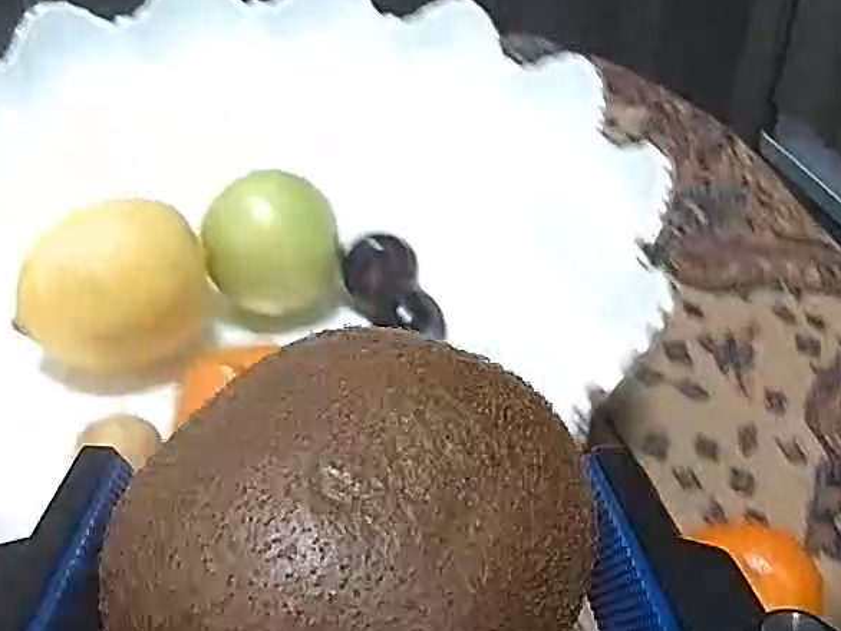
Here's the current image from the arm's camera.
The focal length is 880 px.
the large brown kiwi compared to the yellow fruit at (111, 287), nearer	large brown kiwi
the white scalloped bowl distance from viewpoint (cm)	34.7
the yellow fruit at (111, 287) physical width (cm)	5.9
